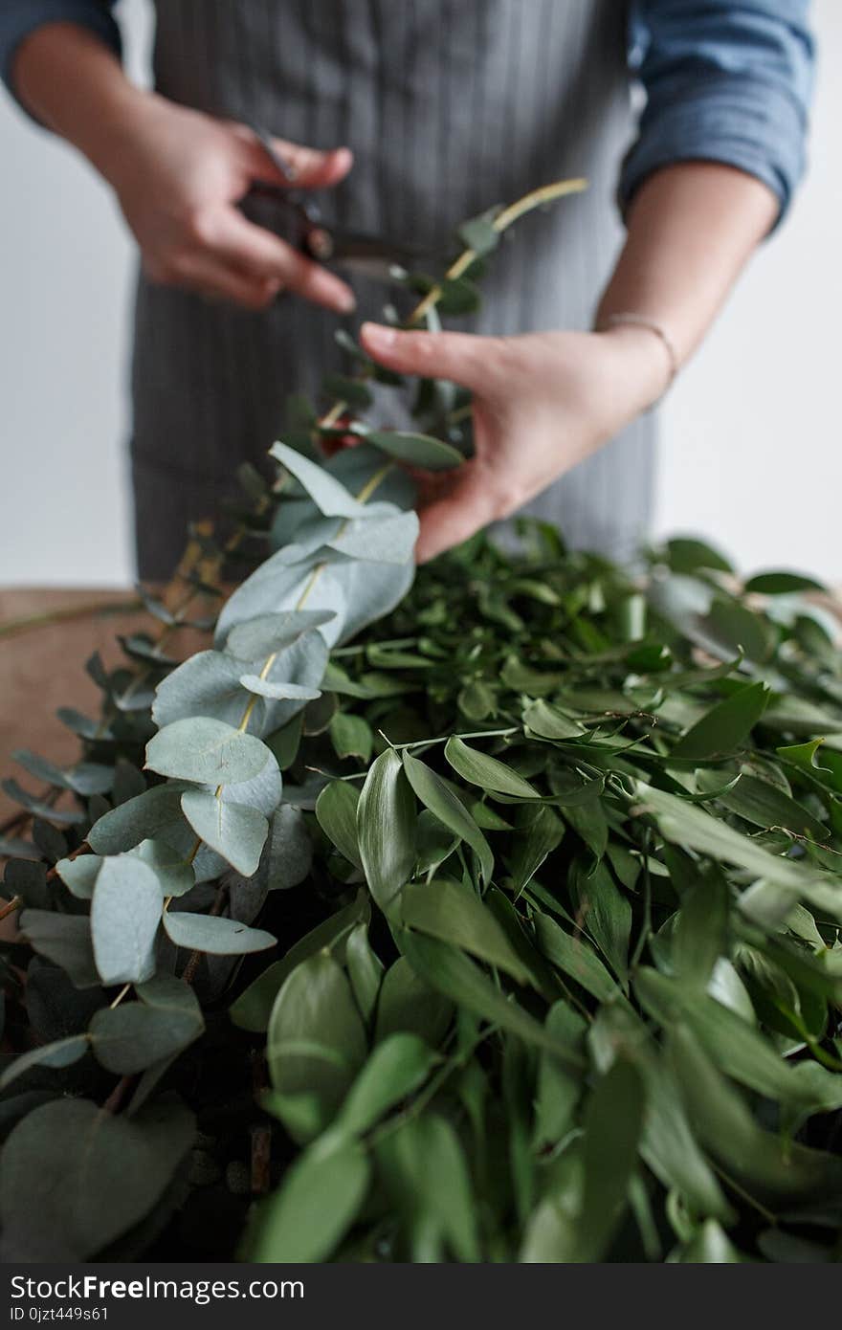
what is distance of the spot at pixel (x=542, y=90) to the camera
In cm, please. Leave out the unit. 95.6
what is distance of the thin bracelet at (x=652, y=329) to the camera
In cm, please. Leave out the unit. 72.9
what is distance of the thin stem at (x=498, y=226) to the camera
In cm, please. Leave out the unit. 73.5
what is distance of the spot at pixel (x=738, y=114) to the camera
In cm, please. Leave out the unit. 81.5
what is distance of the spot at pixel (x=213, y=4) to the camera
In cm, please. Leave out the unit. 92.8
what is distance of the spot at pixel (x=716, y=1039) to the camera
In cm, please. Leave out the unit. 40.0
